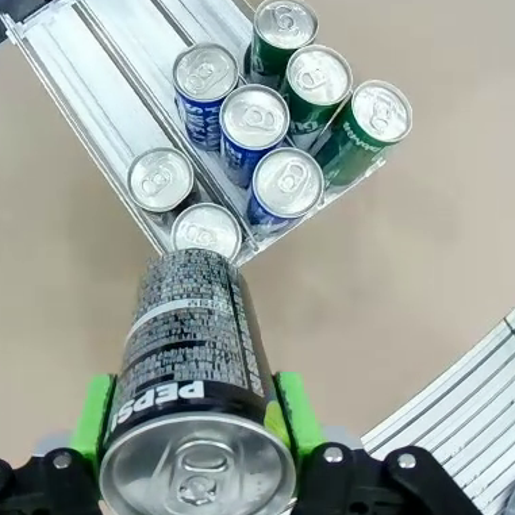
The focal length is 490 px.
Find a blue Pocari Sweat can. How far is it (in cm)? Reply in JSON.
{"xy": [254, 114], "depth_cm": 34.9}
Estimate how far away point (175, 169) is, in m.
0.366
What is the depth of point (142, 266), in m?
0.487
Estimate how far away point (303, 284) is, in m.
0.477
